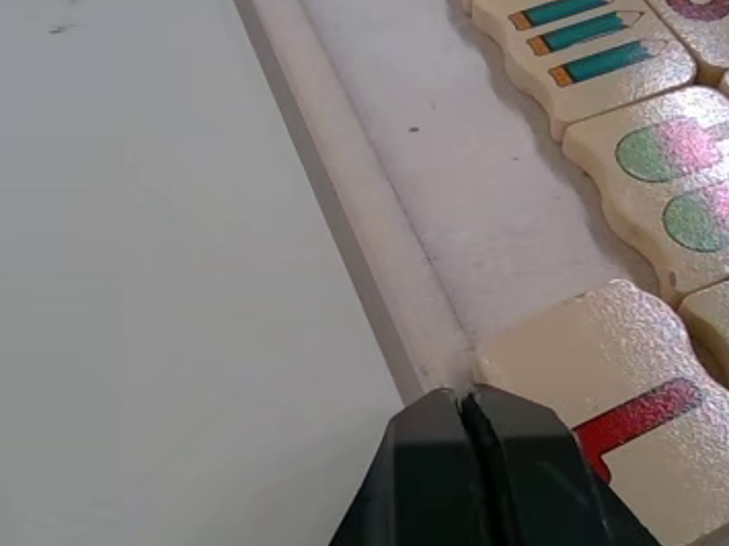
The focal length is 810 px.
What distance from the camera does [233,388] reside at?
0.395ft

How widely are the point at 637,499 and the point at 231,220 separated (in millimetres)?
79

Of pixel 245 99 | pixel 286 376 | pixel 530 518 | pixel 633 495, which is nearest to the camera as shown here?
pixel 530 518

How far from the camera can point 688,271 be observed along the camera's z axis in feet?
0.384

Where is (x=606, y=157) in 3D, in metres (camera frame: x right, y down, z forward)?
(0.039, -0.019, 0.131)

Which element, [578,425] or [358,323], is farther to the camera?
[358,323]

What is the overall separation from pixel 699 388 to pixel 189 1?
0.419ft

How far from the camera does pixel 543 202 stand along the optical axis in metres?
0.131

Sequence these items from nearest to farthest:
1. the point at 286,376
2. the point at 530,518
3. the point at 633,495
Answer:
the point at 530,518 < the point at 633,495 < the point at 286,376

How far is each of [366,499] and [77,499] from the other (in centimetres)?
5.7

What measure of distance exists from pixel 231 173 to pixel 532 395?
2.71 inches

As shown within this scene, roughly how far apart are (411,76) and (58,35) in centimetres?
7.6

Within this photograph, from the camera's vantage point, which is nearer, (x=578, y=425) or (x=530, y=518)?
(x=530, y=518)

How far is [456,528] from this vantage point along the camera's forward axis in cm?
6.9

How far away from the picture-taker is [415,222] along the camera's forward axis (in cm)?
13.3

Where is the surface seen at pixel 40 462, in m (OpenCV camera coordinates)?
(-0.047, 0.028, 0.117)

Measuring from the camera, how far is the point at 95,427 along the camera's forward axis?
0.119 meters

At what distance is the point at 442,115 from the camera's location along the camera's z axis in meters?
0.144

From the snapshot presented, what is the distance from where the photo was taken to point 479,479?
0.251 feet

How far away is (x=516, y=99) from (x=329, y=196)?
0.037 meters

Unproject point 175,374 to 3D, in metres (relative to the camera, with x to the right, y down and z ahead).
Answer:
(-0.029, 0.016, 0.123)

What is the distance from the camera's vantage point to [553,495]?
0.235 feet
